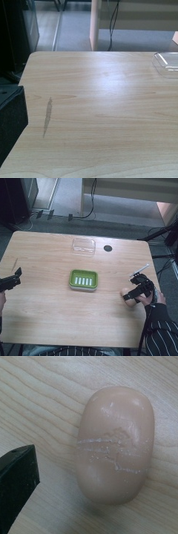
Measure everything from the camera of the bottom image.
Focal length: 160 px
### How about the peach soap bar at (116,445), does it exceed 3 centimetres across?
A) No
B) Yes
B

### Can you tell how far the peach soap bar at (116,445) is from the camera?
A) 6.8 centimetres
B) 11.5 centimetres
B

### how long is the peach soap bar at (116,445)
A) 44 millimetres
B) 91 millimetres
B

